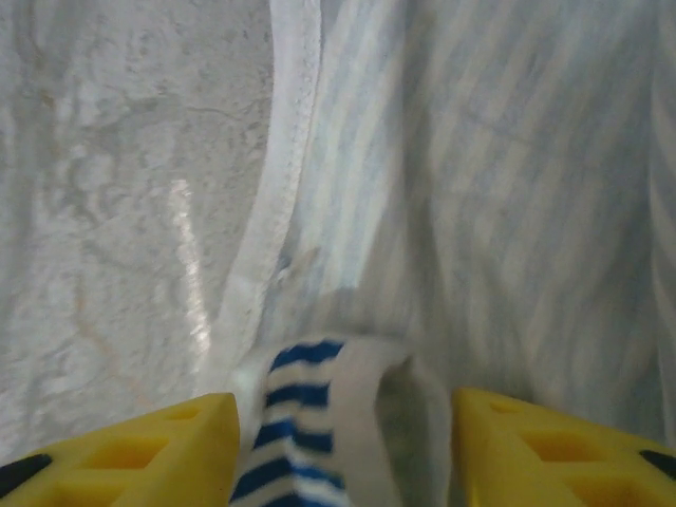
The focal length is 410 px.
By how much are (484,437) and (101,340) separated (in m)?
0.101

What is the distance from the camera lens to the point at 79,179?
0.384 ft

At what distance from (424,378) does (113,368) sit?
8.4 cm

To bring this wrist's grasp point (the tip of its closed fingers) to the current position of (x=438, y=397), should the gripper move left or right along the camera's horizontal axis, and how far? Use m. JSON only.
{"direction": "right", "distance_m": 0.021}

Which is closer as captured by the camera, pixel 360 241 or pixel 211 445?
pixel 211 445

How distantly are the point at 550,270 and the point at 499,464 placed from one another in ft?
0.185

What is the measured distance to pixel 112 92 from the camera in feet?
0.386

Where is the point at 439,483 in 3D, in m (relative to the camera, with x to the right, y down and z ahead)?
(0.022, 0.051, 0.091)

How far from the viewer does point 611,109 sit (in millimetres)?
105

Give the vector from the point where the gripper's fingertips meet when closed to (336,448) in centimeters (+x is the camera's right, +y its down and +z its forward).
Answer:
(-0.2, 0.3, -1.2)

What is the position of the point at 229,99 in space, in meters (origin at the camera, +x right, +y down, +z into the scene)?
(-0.031, -0.043, 0.114)

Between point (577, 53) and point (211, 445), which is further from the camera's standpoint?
point (577, 53)

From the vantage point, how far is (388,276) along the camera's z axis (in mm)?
108

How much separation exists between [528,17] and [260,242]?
0.093 m

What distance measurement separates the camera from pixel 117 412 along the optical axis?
0.113 metres

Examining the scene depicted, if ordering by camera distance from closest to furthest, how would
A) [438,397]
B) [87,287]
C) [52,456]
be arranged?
[52,456], [438,397], [87,287]

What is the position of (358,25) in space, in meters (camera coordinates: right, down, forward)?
(0.005, -0.063, 0.112)

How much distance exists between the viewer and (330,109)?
0.112 m

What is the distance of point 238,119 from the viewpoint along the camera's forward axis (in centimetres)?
11.4

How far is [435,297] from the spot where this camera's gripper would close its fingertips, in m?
0.037

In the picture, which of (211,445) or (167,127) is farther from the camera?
(167,127)

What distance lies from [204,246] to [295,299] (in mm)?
29

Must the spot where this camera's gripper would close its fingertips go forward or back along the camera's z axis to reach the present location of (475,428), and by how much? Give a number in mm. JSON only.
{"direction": "back", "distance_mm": 17}

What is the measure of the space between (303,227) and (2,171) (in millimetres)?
91

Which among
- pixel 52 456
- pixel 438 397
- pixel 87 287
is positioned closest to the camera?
pixel 52 456

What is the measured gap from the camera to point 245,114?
0.114m

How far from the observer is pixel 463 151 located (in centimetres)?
10.8
